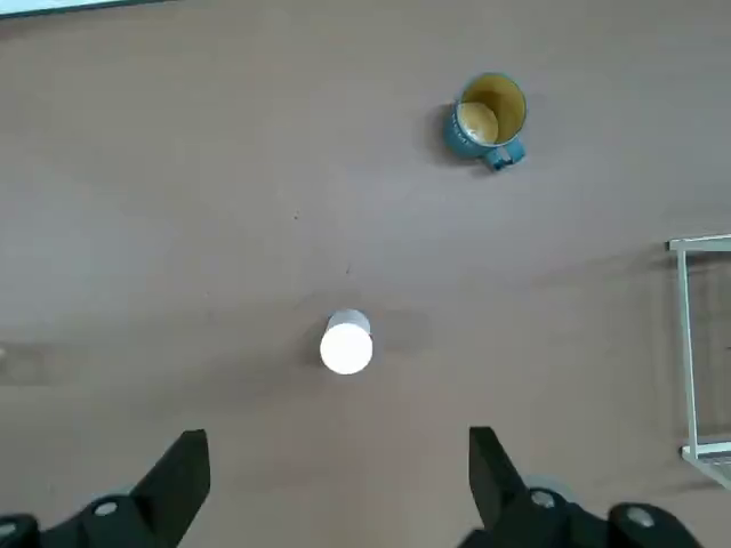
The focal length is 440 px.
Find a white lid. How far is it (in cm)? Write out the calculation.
Pixel: (346, 347)
Edges: (320, 348), (371, 348)
Size in the image = 371 - 320 = 51 px
Actual size ≈ 5.6 cm
Distance = focal length × actual size / size in the image = 440 × 5.6 / 51 = 48.3 cm
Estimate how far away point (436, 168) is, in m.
0.58
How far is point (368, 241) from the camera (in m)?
0.59
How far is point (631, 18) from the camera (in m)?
0.57
